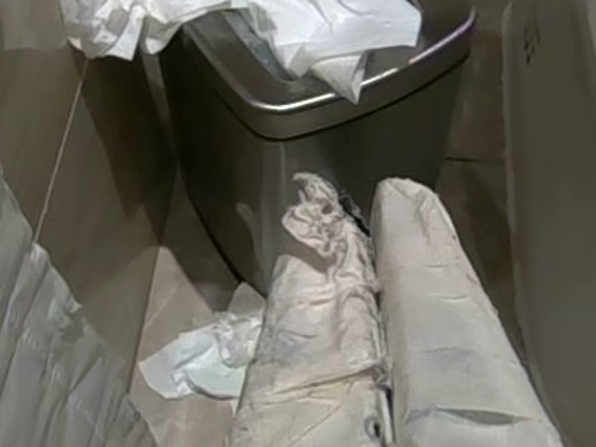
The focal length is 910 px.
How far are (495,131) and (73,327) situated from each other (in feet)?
2.14

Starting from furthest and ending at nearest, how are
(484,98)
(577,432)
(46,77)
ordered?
1. (484,98)
2. (577,432)
3. (46,77)

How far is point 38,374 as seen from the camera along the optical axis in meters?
0.26

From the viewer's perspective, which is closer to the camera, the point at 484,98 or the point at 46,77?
the point at 46,77

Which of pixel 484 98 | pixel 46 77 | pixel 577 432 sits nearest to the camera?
pixel 46 77

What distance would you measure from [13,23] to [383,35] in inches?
8.17

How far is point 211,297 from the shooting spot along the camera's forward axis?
30.53 inches

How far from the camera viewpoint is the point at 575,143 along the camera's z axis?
68.6 centimetres

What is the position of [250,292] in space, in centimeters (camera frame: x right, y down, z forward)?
(-4.0, 5.9, 77.3)

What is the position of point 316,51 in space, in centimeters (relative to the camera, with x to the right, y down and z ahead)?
(1.1, -9.9, 53.4)

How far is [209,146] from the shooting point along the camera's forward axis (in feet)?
2.10

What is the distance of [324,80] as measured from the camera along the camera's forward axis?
20.68 inches

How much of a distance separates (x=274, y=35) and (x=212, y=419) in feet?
1.07

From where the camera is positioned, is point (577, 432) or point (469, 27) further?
point (577, 432)

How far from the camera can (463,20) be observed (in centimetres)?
54.6

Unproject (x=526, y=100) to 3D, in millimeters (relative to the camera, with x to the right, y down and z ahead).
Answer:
(200, -107, 812)

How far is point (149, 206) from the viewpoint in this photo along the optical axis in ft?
2.48

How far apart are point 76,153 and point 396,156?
0.670 ft

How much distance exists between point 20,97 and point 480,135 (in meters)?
0.51

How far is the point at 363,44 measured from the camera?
0.53 metres

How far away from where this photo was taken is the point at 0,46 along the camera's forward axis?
1.414ft

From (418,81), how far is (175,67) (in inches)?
6.37
